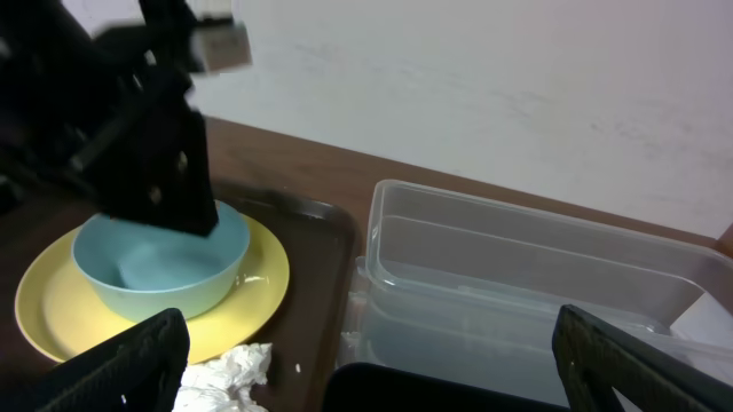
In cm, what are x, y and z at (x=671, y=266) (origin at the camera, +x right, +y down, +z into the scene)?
(28.1, 5.6, 33.5)

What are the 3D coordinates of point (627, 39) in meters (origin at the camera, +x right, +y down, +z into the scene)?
(0.350, -0.219, 0.488)

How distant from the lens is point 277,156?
0.54 metres

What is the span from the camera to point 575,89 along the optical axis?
20.69 inches

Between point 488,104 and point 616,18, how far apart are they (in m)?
0.19

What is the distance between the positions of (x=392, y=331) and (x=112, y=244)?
0.757 ft

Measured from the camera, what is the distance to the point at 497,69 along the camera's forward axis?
526 mm

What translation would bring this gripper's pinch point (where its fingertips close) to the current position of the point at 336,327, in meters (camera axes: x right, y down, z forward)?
(-0.021, 0.063, 0.199)

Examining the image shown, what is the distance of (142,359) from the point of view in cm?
8.0

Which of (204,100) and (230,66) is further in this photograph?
(204,100)

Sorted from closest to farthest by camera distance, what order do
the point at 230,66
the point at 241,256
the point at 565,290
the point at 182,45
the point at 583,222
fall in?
the point at 182,45
the point at 230,66
the point at 241,256
the point at 583,222
the point at 565,290

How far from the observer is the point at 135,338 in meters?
0.08

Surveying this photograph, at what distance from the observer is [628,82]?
0.51 meters

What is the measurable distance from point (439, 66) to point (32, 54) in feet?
1.59

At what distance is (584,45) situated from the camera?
0.50 meters

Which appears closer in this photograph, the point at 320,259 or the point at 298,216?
the point at 320,259

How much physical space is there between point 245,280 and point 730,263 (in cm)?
40.8

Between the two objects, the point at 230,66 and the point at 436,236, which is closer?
the point at 230,66

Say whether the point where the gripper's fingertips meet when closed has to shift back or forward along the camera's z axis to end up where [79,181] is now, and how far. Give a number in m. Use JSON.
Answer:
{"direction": "forward", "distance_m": 0.041}

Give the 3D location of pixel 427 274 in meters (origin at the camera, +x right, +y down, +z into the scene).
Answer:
(0.064, 0.069, 0.371)

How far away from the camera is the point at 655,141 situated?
54.7 cm

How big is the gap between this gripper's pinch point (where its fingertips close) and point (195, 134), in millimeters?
140

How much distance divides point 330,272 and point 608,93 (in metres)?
0.47

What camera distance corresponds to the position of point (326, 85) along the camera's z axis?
1.866ft

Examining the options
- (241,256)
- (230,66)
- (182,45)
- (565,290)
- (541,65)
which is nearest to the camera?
(182,45)

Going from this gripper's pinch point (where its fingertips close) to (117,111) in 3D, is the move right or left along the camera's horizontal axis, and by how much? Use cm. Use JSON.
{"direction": "left", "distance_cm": 10.1}

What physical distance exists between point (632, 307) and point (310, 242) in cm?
33.0
